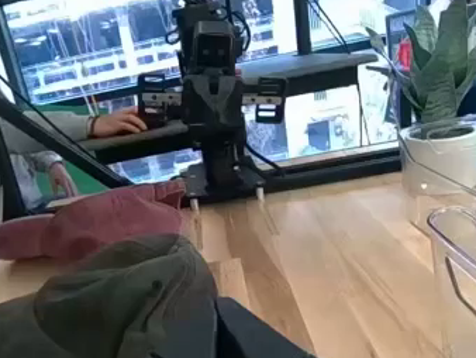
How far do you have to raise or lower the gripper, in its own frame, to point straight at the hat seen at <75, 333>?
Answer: Down: 158 mm.
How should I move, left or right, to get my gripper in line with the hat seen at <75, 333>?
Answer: Left.
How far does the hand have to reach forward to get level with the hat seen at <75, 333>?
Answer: 237 mm.
